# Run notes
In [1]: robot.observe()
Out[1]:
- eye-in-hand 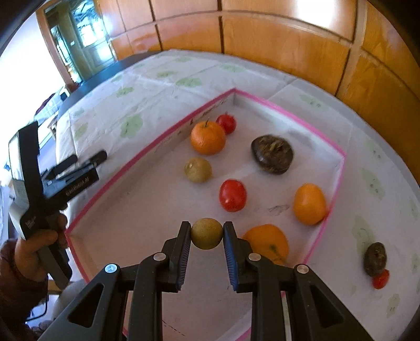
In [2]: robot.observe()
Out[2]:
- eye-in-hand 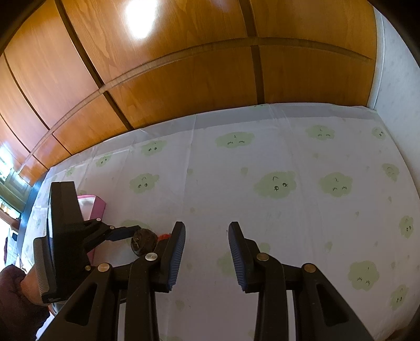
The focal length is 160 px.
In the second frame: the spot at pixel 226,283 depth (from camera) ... 170 mm
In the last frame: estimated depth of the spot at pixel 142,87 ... 328 mm
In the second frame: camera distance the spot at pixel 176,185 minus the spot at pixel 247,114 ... -56 mm
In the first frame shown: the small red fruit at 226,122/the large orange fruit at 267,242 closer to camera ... The large orange fruit
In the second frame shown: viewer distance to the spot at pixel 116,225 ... 254 mm
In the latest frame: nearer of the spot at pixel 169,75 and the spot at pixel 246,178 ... The spot at pixel 246,178
